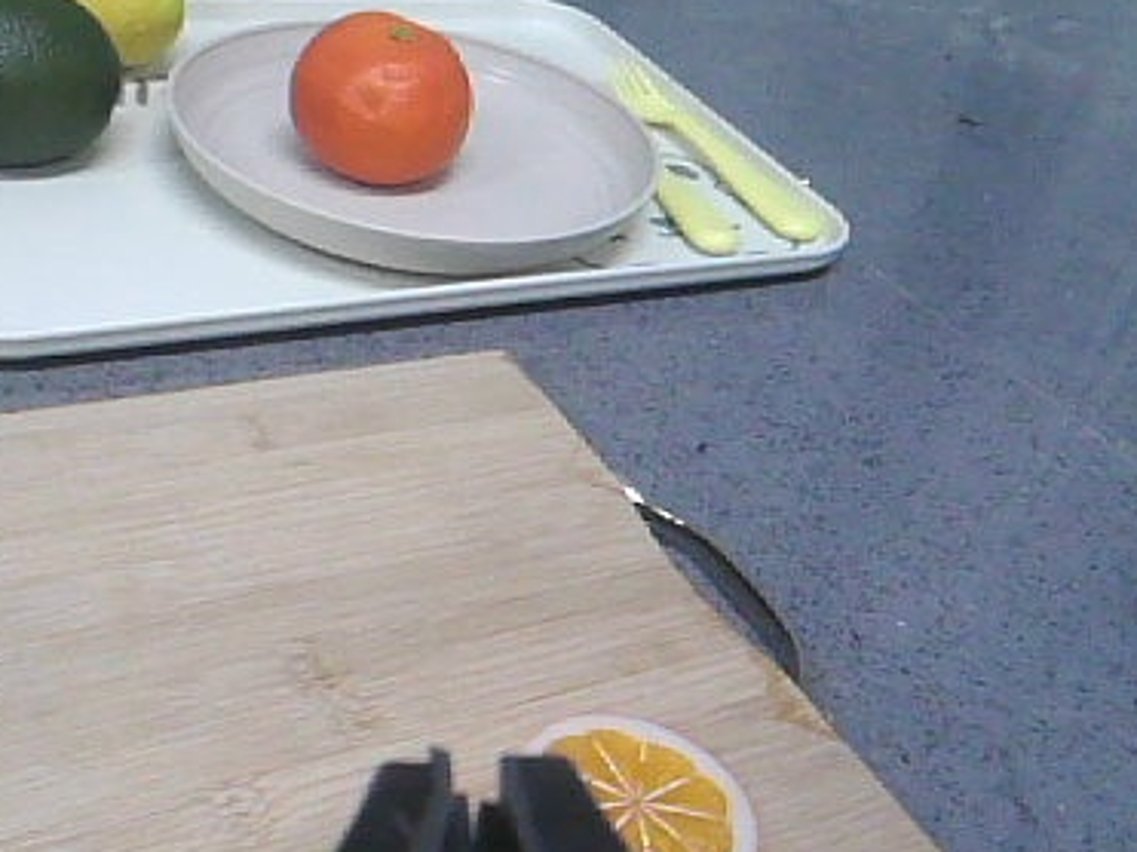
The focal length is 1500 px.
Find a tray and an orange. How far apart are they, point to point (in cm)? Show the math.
Tray: pixel (111, 252), depth ≈ 53.1 cm
Orange: pixel (384, 99), depth ≈ 56.4 cm
Offset across the image ≈ 11.3 cm
Depth offset = 56.4 - 53.1 = 3.3 cm
Total distance = √(offset across the image² + depth offset²) = √(11.3² + 3.3²) = 11.8 cm
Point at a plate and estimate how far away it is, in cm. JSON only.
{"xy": [553, 176], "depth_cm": 64.4}
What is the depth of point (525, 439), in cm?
46.1
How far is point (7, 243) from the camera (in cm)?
52.3
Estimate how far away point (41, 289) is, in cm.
50.3
